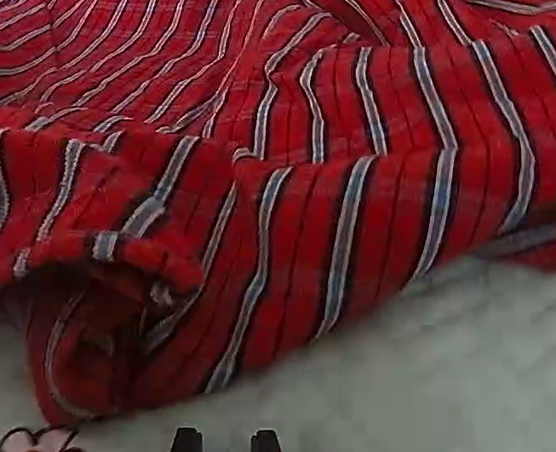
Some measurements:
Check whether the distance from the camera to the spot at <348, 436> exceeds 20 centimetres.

No.

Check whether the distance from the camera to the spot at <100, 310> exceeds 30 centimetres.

No.

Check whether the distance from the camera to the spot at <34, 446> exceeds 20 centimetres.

No.

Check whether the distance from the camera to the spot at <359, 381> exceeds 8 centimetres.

Yes.

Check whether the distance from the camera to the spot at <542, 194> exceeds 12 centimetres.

Yes.

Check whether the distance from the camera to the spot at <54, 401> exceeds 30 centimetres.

No.

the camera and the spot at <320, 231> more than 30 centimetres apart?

No.

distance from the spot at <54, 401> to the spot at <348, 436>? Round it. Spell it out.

Eight centimetres.

